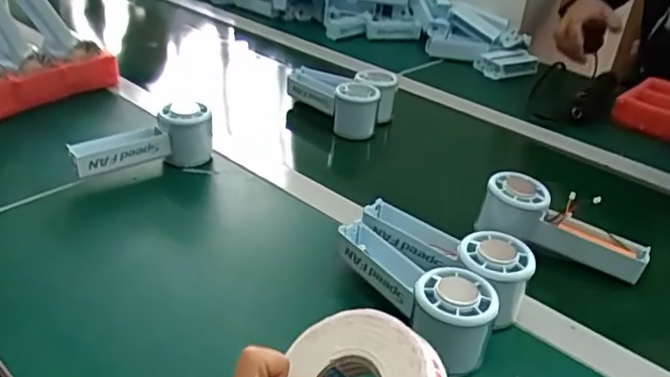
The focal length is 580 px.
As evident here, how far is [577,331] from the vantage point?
18.36 inches

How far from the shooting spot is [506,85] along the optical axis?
3.241 ft

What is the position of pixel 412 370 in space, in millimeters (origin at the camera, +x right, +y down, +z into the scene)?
(33, 79, 250)

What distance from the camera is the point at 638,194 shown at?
0.702 meters

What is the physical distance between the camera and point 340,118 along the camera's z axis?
728 mm

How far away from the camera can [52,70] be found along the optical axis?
737 millimetres

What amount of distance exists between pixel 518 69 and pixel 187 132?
0.615 m

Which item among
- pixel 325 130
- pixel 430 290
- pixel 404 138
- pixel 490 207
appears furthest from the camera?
pixel 404 138

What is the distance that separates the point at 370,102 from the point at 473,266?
0.328 meters

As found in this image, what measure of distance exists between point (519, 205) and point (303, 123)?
362 millimetres

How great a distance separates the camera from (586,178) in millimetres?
733

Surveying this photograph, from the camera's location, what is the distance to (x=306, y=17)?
1.147 meters

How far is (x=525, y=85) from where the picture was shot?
974 mm

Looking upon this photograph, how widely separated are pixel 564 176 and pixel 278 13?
64.4 cm

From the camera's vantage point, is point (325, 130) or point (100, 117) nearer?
point (100, 117)

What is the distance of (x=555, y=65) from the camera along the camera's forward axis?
3.266 ft

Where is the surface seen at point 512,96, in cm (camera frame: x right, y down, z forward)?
(29.1, -15.2, 95.2)

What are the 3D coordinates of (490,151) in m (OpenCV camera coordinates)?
(0.234, -0.055, 0.870)

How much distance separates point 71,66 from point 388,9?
2.029 feet

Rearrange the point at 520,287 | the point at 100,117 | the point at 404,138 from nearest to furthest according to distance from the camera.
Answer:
the point at 520,287, the point at 100,117, the point at 404,138

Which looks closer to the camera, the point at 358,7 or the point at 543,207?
the point at 543,207

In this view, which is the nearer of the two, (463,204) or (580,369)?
(580,369)

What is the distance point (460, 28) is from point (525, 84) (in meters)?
0.177
